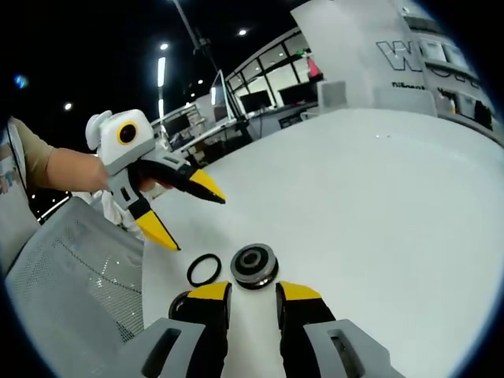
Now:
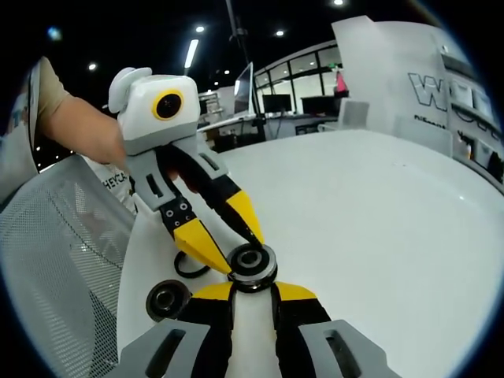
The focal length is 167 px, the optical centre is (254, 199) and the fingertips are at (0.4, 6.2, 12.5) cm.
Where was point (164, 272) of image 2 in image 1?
[179, 286]
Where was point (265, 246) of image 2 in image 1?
[263, 244]
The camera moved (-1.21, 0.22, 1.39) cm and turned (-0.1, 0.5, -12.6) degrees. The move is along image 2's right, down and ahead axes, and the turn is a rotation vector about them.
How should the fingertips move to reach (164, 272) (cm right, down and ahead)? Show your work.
Same point in image 1: (179, 286)
Lens distortion: too large to triangulate
Depth ≈ 14.4 cm
Right of the camera ≈ -9.4 cm
Down from the camera ≈ 7.5 cm
Offset = (right, down, depth) − fingertips = (-9.4, 7.5, 14.4) − (0.4, 6.2, 12.5) = (-9.8, 1.3, 1.9) cm
Between the fingers? no
